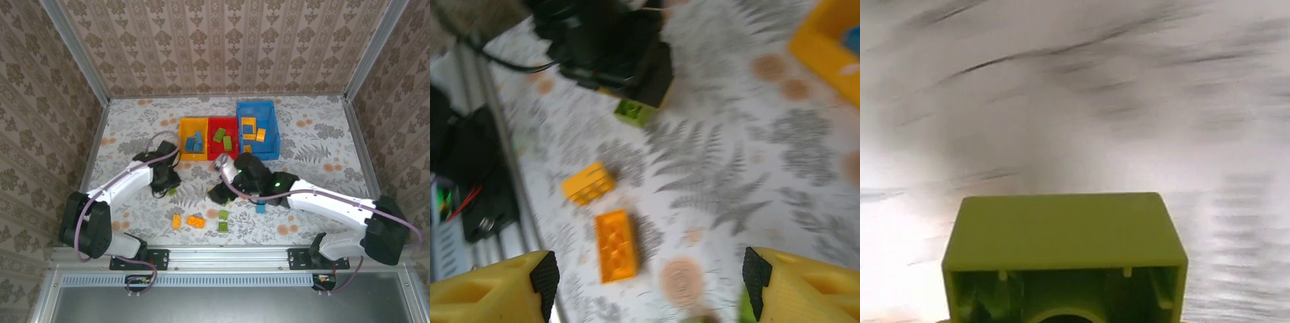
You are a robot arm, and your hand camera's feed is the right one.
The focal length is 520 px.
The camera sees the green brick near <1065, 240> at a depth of 7.2 centimetres.
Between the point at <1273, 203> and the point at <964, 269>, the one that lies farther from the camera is the point at <1273, 203>.
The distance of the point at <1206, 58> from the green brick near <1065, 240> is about 7.8 centimetres.
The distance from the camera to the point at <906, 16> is 11.9 centimetres.
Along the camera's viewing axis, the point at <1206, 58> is 13.1 centimetres out.
